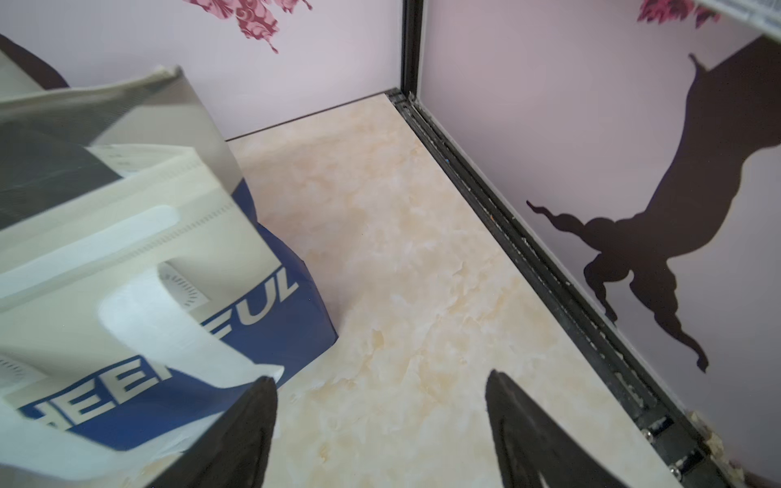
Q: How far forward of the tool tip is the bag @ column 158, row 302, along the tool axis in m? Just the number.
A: 0.050
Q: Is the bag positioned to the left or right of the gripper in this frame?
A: left
